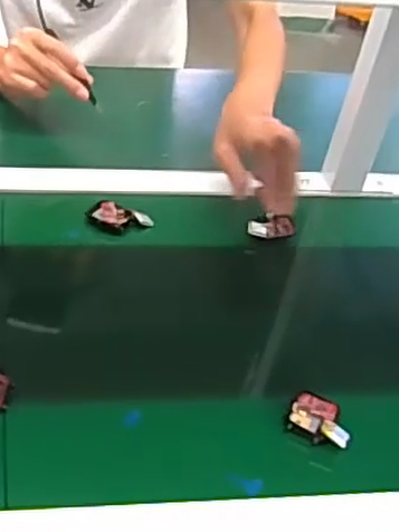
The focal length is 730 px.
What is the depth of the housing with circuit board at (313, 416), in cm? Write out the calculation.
Opposite edges: (288, 410), (350, 437)
Actual size ~ 5.6 cm
Size in pixels = sqrt((350 - 288)**2 + (437 - 410)**2) = 68 px
Distance from the camera = focal length * actual size / size in pixels = 730 * 5.6 / 68 = 60.1 cm
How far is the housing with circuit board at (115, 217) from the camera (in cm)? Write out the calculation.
Opposite edges: (93, 205), (153, 227)
Actual size ~ 7.0 cm
Size in pixels = sqrt((153 - 93)**2 + (227 - 205)**2) = 64 px
Distance from the camera = focal length * actual size / size in pixels = 730 * 7.0 / 64 = 79.8 cm
